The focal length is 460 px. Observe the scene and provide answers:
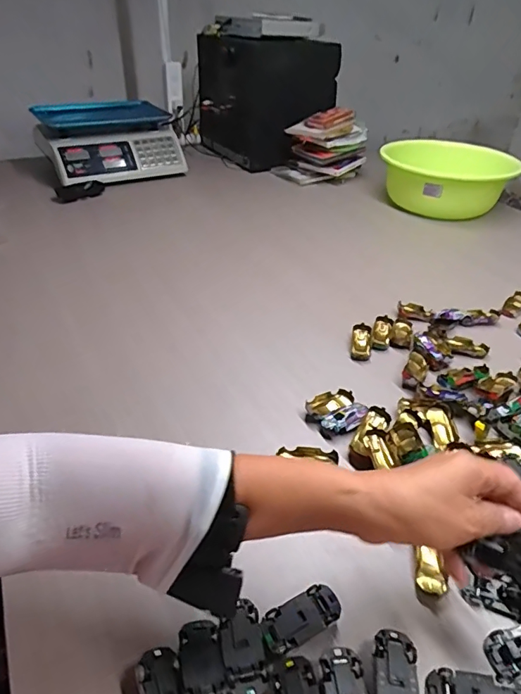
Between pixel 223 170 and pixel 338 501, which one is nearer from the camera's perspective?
pixel 338 501

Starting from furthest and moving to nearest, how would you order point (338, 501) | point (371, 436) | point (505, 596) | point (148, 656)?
point (371, 436), point (505, 596), point (148, 656), point (338, 501)

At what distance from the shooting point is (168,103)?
4.411ft

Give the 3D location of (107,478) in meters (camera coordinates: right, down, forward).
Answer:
(-0.098, 0.084, 0.293)

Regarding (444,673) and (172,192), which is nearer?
(444,673)

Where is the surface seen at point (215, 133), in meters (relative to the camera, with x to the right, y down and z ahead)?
(-0.135, -0.637, 1.361)

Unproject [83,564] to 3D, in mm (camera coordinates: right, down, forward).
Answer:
(-118, 145, 305)

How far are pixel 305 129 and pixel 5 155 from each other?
921 millimetres

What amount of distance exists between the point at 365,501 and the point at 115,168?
45.22 inches

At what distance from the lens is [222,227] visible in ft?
4.489

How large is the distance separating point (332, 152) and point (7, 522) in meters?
1.170

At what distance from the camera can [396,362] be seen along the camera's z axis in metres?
0.642

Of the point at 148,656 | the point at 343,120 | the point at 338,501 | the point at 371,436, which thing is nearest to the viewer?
the point at 338,501

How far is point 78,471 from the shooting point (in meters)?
0.292

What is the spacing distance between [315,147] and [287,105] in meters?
0.147

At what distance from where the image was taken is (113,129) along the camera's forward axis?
49.37 inches

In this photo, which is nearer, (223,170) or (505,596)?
(505,596)

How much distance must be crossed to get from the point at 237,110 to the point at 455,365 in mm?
995

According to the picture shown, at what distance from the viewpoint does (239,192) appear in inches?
53.22

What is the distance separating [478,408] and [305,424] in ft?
0.663

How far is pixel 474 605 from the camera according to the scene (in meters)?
0.380

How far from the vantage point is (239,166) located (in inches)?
51.59

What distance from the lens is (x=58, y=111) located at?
1.282 metres
